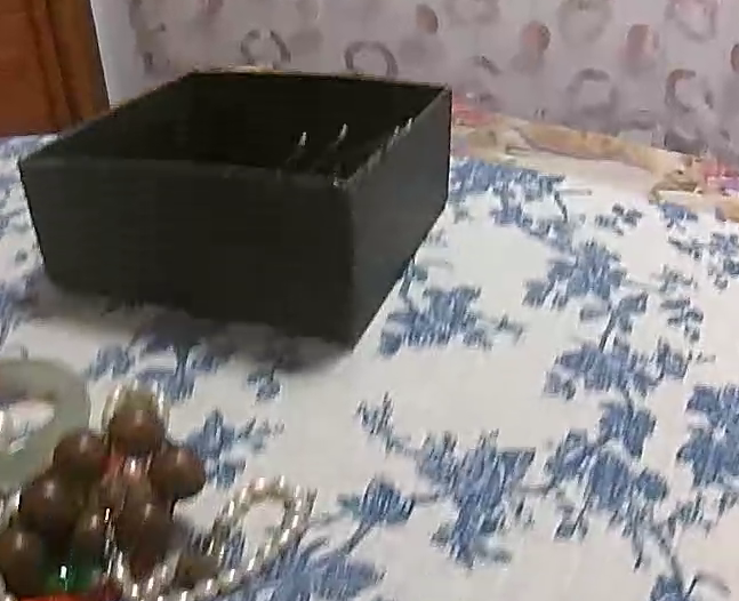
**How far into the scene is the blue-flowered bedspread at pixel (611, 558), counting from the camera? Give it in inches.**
6.3

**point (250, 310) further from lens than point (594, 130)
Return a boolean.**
false

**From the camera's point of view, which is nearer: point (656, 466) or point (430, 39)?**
point (656, 466)

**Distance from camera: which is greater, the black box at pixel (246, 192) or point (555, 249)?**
point (555, 249)

